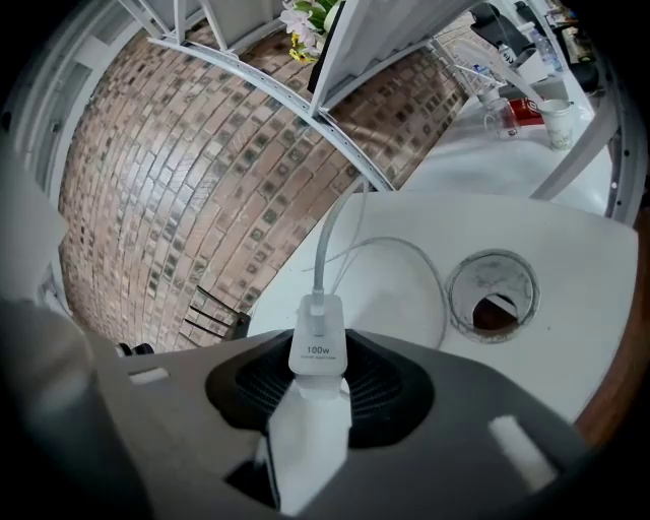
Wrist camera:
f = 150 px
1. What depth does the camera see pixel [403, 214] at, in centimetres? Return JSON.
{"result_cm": 19.0}
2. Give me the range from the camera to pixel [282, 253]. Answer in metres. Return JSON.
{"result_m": 0.552}
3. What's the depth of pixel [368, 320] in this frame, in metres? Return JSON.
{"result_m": 0.139}
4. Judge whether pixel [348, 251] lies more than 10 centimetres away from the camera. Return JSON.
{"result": true}
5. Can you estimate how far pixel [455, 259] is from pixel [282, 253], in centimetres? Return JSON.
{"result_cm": 51.8}
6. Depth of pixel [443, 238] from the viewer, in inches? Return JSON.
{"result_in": 4.8}
